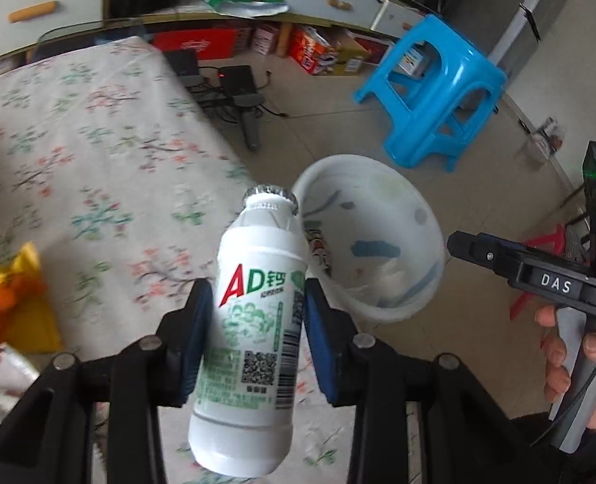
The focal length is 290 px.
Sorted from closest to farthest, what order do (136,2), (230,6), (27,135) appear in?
(27,135) → (136,2) → (230,6)

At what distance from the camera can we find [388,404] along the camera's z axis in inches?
2.37

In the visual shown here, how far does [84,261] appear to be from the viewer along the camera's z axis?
0.161m

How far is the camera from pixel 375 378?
0.226 ft

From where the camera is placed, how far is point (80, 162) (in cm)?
18.7

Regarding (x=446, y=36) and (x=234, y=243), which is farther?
(x=446, y=36)

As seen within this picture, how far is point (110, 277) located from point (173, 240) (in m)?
0.052

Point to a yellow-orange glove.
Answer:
(4, 310)

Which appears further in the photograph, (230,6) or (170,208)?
(230,6)

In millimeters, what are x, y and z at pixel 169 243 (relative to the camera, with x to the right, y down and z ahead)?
(-89, 2, 192)

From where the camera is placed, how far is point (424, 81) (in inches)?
38.81

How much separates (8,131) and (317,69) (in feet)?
3.354

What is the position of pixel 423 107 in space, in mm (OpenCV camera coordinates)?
(398, -393, 772)

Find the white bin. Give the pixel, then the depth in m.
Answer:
[403, 219], 0.362 m

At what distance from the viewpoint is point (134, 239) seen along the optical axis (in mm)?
183

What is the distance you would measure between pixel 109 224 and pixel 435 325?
72.8 cm

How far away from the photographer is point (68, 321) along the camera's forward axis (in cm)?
14.0

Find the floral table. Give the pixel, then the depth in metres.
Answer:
(85, 143), 0.195 metres

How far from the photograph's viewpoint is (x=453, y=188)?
0.980 metres

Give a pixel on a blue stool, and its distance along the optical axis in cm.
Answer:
[437,86], 71.3 cm

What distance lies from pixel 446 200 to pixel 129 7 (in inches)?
43.86

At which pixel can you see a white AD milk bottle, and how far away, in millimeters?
[249,334], 92 millimeters
